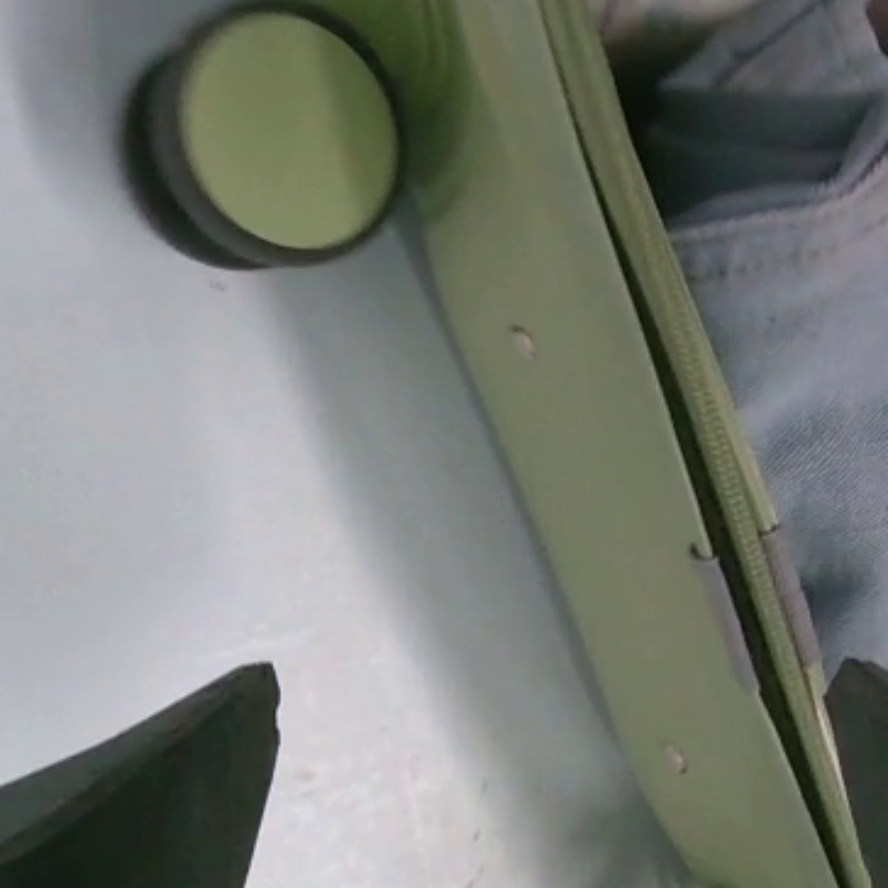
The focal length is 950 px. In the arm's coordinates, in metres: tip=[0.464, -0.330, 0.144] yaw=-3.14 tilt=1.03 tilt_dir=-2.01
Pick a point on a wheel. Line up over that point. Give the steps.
Wheel: pixel (267, 128)
Going straight down, the gripper lands at: (285, 617)
Offset right in the image: about -0.023 m
Offset up in the image: about 0.102 m
Image right, in the arm's axes = (cos(yaw), sin(yaw)) = (cos(-3.14), sin(-3.14)) = (-1.000, -0.002)
Image up, in the arm's axes = (-sin(yaw), cos(yaw)) = (0.002, -1.000)
Move = offset right * image right + offset up * image up = -0.023 * (-1.000, -0.002) + 0.102 * (0.002, -1.000) = (0.023, -0.102) m
New position = tip + move = (0.464, -0.330) + (0.023, -0.102) = (0.487, -0.432) m
Length of the move = sqrt(0.023^2 + (-0.102)^2) = 0.105 m
Lined up already (within 0.02 m)? 0.105 >= 0.02, so no
